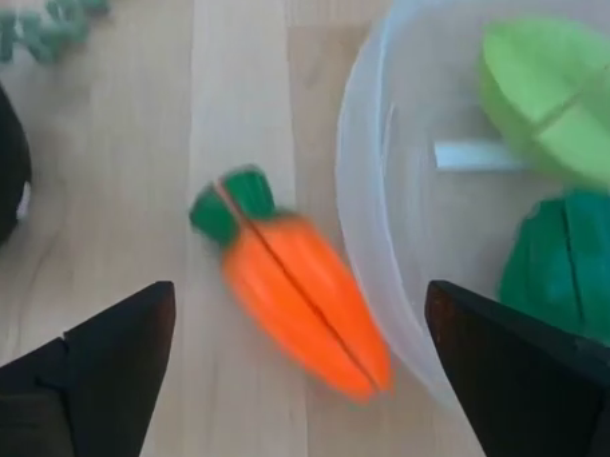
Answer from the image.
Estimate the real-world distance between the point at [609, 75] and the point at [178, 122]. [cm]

16.9 centimeters

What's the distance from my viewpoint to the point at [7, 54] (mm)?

176 millimeters.

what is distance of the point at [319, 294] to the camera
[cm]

It's roughly 14.1 centimeters from the lens.

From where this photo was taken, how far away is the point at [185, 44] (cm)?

It's roughly 20.6 centimeters from the lens.

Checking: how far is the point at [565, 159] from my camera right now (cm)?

I'd estimate 16.0 centimeters.

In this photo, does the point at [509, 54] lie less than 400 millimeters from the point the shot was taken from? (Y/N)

Y.

